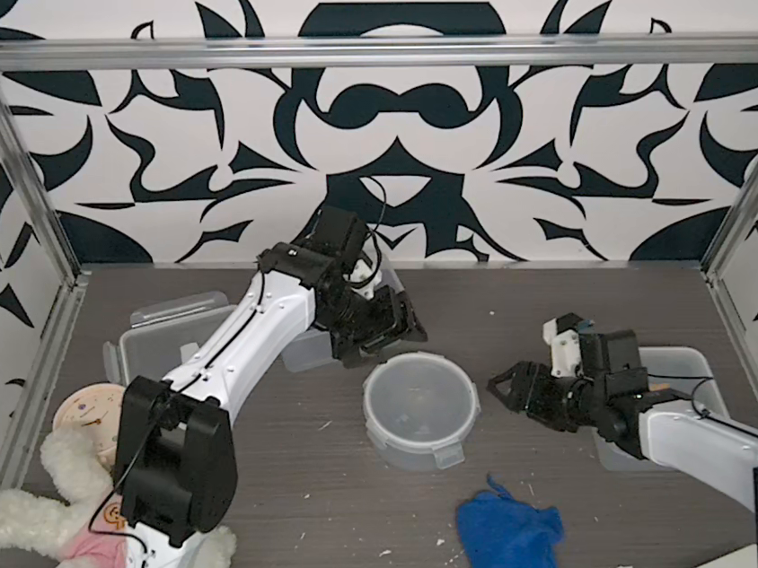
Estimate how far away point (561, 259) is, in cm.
126.8
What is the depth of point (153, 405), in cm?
56.2
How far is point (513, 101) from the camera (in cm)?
103.0
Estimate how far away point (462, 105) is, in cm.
103.4
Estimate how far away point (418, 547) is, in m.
0.91
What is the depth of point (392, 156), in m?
1.10
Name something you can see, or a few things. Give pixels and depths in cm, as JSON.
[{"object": "clear rectangular lunch box lid", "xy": [152, 330], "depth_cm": 113.0}, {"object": "blue microfiber cloth", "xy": [513, 543], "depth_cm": 85.9}]
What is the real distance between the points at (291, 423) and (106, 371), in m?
0.30
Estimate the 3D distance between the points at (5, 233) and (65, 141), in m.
0.17
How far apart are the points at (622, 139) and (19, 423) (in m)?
1.06
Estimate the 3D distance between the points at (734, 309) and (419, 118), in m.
0.67
